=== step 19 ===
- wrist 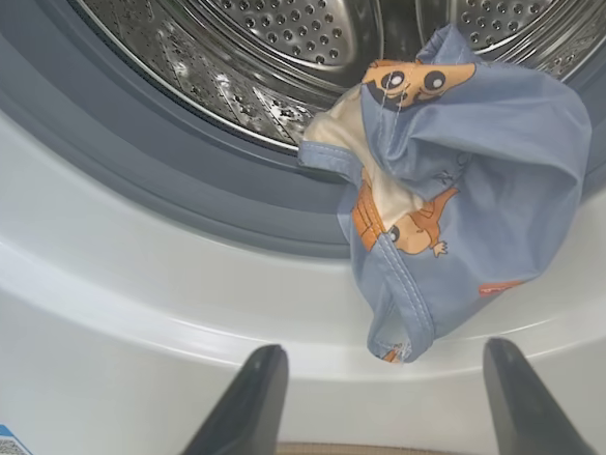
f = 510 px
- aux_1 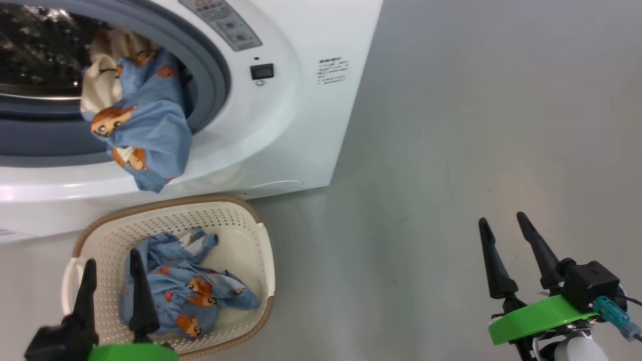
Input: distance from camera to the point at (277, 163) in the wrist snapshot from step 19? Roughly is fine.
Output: 29 cm
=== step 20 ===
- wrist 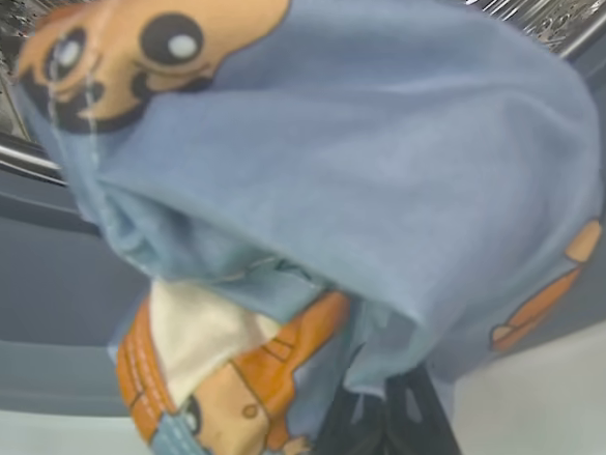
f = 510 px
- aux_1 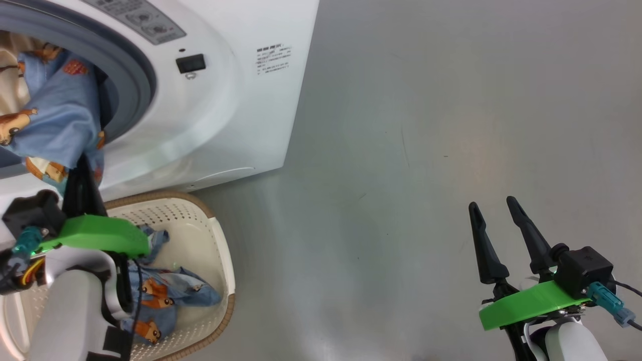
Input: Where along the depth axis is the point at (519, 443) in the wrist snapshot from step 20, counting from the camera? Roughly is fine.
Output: 13 cm
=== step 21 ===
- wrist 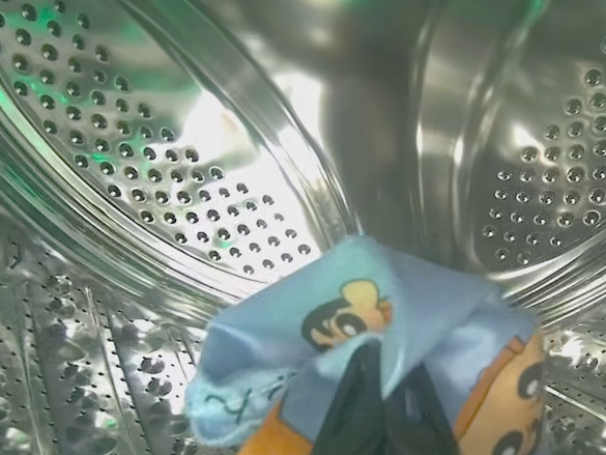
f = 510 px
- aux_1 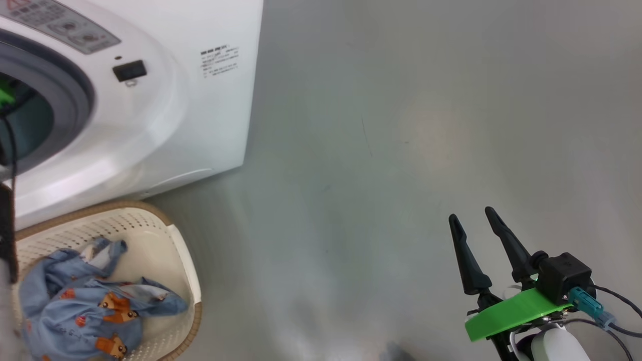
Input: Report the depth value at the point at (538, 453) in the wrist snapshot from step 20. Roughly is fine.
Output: 13 cm
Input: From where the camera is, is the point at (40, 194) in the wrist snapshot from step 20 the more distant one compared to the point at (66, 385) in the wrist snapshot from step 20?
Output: Yes
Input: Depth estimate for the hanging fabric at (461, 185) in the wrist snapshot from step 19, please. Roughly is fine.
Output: 20 cm
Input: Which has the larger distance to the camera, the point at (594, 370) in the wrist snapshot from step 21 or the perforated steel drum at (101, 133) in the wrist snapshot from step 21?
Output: The perforated steel drum at (101, 133) in the wrist snapshot from step 21
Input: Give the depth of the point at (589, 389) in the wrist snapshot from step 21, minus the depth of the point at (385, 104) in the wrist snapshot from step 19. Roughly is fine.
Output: 7 cm
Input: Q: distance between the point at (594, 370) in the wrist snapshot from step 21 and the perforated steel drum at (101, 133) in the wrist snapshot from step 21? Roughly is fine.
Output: 33 cm
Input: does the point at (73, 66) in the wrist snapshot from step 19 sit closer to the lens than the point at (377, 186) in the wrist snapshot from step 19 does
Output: No
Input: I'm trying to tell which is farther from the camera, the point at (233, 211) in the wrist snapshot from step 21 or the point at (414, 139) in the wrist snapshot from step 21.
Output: The point at (233, 211) in the wrist snapshot from step 21
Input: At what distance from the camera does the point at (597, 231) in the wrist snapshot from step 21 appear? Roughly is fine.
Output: 28 cm
